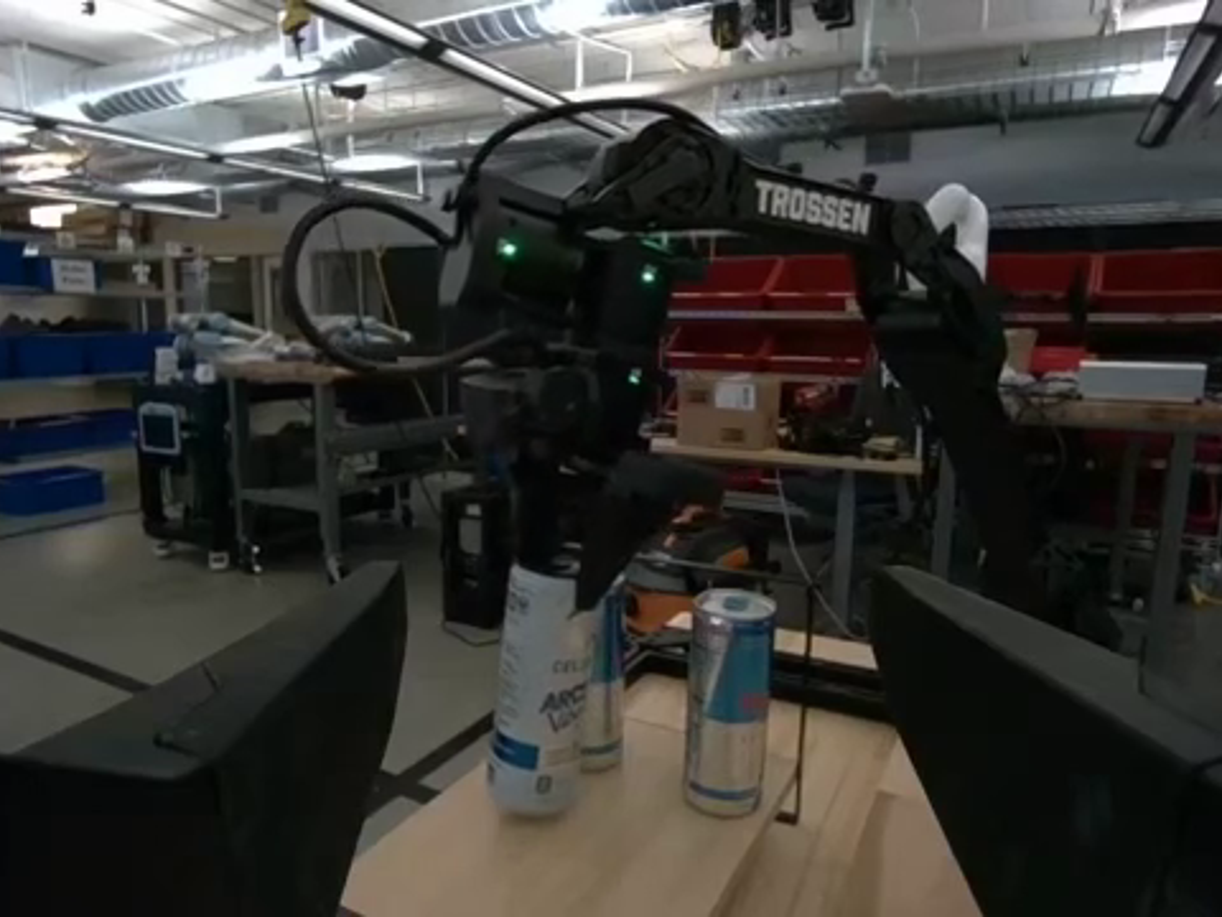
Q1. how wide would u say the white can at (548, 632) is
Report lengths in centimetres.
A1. 5.2

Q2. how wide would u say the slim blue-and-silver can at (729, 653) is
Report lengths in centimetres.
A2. 5.1

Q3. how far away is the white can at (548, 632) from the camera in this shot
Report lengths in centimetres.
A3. 47.7

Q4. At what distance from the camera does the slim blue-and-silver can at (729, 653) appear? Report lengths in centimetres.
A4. 51.2

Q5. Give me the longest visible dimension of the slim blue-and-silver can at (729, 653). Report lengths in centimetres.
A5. 14.4

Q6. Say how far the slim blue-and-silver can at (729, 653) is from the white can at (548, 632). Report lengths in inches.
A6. 4.6

